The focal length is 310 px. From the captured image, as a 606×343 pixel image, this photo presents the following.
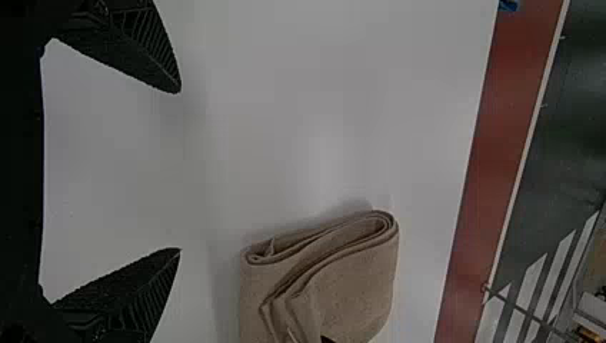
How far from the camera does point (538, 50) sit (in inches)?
86.82

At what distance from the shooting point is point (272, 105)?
28.4 centimetres

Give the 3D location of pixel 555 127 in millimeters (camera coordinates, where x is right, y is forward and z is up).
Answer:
(2314, 2811, 388)

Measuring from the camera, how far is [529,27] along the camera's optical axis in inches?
80.72

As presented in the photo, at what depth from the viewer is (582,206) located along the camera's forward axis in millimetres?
4141

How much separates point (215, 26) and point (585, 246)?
674.3 centimetres

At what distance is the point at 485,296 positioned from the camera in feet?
10.162

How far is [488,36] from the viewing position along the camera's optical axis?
432mm

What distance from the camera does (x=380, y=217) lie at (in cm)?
38.6

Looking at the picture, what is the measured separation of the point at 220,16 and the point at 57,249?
0.213 m

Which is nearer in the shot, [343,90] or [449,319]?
[343,90]

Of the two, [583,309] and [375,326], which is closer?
[375,326]

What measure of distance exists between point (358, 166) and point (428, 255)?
0.272m

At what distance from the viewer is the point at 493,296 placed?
3.225m

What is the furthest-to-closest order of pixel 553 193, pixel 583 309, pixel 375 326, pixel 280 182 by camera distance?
pixel 583 309 > pixel 553 193 > pixel 375 326 > pixel 280 182

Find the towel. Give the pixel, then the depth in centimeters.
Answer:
[353, 289], 38.7 centimeters

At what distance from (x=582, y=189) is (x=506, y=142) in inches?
100.79

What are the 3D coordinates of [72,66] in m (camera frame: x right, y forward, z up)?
(-0.149, 0.198, 0.067)
